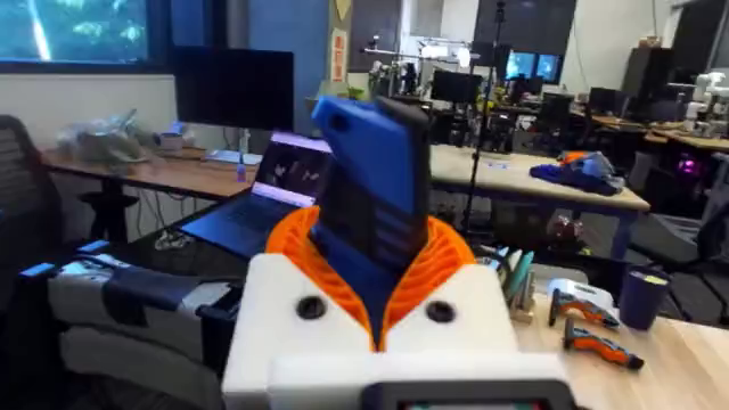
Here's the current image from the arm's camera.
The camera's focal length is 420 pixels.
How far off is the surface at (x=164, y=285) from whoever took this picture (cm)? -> About 39.8 centimetres
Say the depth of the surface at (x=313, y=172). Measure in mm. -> About 1130 millimetres
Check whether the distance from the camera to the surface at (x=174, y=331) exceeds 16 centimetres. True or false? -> True
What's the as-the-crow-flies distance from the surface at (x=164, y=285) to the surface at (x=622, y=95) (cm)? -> About 679.3 centimetres
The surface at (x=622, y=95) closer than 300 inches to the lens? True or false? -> True
